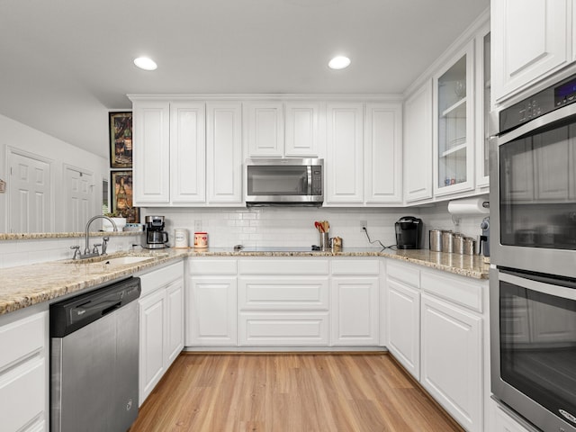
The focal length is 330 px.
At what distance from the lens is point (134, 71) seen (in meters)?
2.66

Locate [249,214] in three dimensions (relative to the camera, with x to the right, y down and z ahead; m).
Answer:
(-0.40, -0.01, 3.45)

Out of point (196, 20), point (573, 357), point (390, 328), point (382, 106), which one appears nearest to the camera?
point (573, 357)

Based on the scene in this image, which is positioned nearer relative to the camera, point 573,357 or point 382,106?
point 573,357

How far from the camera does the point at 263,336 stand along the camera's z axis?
9.27ft

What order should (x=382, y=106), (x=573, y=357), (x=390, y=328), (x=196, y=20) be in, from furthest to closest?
(x=382, y=106) → (x=390, y=328) → (x=196, y=20) → (x=573, y=357)

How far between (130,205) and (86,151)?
3.32m

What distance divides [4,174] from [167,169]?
2.69 meters

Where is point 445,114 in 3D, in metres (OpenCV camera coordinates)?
(1.20, -0.77, 2.47)

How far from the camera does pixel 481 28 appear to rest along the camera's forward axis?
2.00 m

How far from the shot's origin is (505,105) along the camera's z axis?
3.94 feet

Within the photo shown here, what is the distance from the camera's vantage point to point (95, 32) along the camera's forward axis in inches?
84.1

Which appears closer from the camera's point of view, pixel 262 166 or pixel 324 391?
pixel 324 391

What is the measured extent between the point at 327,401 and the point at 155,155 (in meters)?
2.58

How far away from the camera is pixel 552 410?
3.24 feet

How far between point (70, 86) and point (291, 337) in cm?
302

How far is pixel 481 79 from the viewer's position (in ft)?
6.57

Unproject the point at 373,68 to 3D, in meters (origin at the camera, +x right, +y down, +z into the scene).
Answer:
(0.70, -1.20, 2.66)

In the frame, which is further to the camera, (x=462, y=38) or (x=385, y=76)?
(x=385, y=76)

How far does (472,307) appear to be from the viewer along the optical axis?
158cm

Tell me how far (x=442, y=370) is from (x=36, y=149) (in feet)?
18.4

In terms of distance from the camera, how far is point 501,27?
1223 mm

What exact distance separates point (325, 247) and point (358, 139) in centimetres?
112
